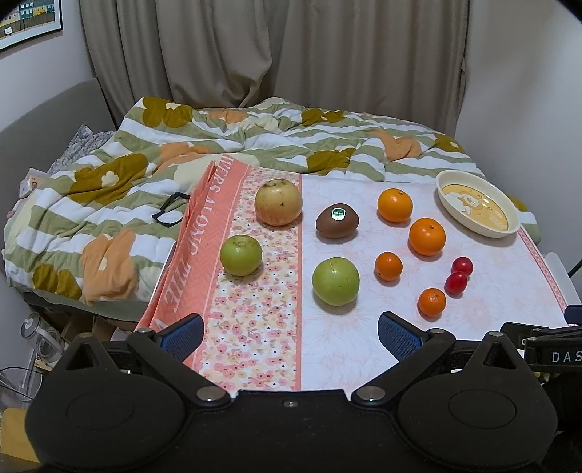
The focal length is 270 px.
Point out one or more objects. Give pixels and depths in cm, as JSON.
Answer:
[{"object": "kiwi", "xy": [337, 220], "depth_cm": 37.7}, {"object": "rumpled green-striped quilt", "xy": [218, 146], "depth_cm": 97.0}, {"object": "yellow-red apple", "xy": [278, 201], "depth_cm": 38.5}]

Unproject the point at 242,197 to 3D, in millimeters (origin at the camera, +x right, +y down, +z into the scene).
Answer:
(-88, -100, 471)

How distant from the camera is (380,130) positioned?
1.059 metres

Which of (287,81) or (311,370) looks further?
(287,81)

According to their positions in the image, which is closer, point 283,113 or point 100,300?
point 100,300

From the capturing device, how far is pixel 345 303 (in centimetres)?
32.6

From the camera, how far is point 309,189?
0.490 m

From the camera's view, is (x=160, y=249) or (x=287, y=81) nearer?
(x=160, y=249)

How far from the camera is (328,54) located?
3.929 ft

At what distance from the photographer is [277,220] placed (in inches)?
15.77

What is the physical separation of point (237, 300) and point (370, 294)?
0.550ft

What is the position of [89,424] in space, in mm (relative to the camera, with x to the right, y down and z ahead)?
(-45, 38, 39)

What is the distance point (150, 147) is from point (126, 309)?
25.27 inches

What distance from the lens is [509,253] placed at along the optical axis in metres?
0.385

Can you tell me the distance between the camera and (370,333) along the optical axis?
0.297 m

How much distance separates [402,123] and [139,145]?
4.245ft

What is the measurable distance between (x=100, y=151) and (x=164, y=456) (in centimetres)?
122.5

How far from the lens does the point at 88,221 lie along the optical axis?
711mm
